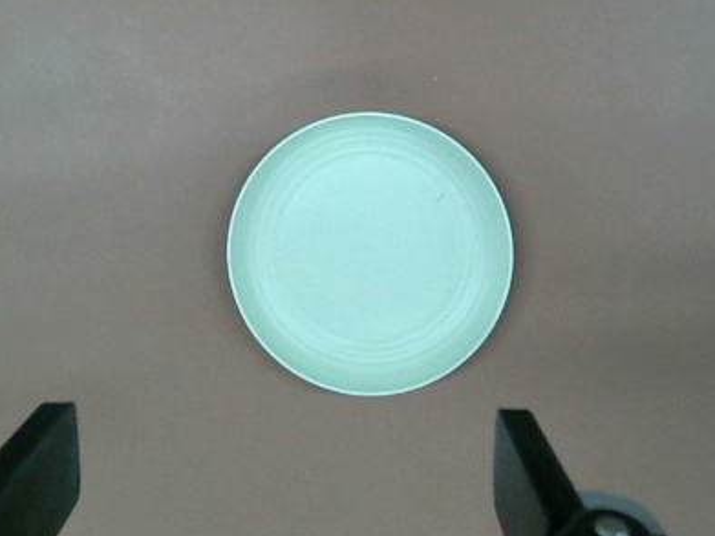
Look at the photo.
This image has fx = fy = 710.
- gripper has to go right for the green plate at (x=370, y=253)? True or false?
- True.
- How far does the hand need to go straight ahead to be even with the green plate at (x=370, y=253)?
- Roughly 410 mm.
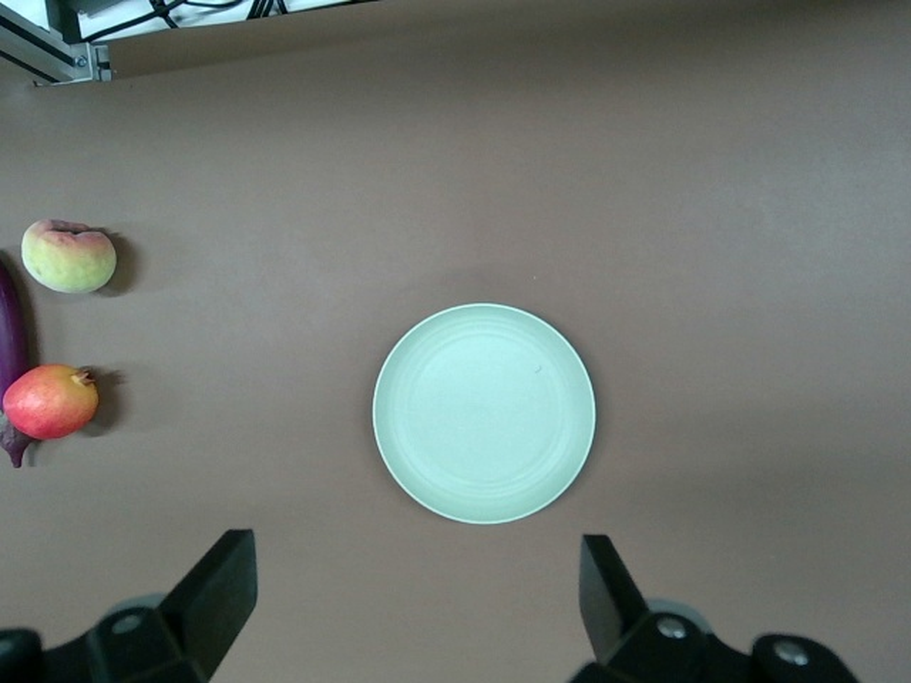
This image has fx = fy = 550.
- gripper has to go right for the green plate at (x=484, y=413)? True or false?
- True.
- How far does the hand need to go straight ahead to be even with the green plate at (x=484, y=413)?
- Roughly 410 mm.
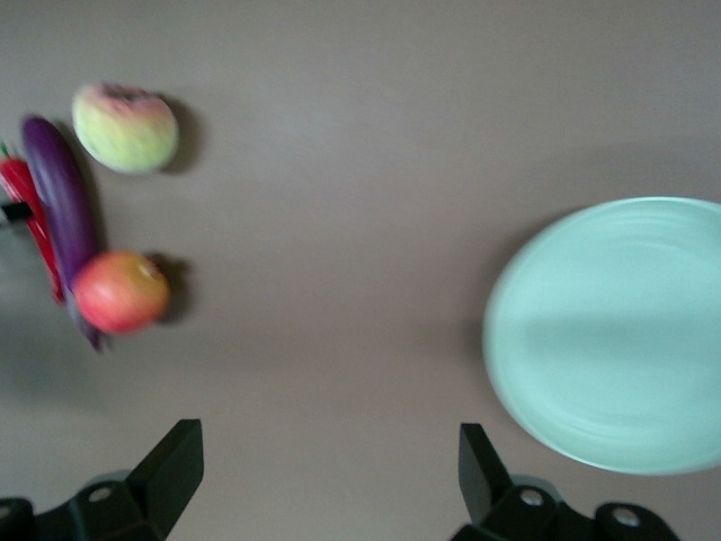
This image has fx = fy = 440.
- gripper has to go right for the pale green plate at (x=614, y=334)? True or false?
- True.
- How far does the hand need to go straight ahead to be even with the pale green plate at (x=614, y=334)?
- Roughly 188 mm.
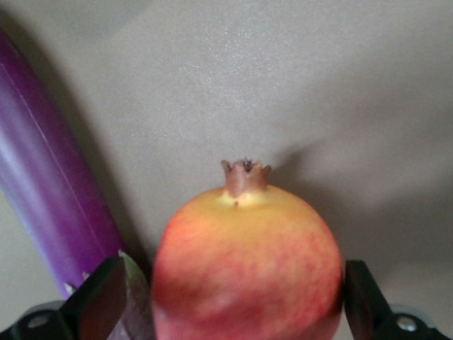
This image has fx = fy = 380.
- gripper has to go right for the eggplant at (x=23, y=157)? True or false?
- False.
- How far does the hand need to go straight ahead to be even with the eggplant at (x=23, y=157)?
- Roughly 18 mm.
